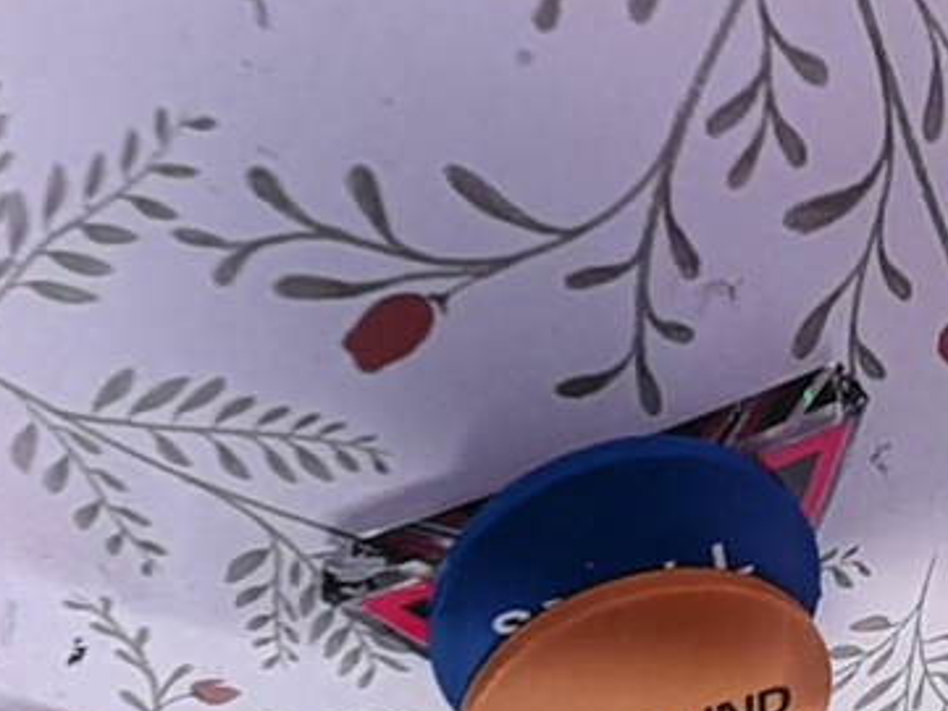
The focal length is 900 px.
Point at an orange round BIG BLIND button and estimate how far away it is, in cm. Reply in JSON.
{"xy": [665, 696], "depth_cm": 9.9}
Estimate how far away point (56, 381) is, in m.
0.10
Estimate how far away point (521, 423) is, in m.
0.10
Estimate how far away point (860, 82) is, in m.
0.09
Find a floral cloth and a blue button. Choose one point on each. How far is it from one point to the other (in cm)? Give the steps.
Floral cloth: pixel (350, 119), depth ~ 9.0 cm
Blue button: pixel (642, 505), depth ~ 9.6 cm
Offset in the image plane ~ 5.1 cm
Depth offset = 9.6 - 9.0 = 0.6 cm
Straight-line distance = sqrt(offset in the image plane**2 + depth offset**2) = sqrt(5.1**2 + 0.6**2) = 5.1 cm
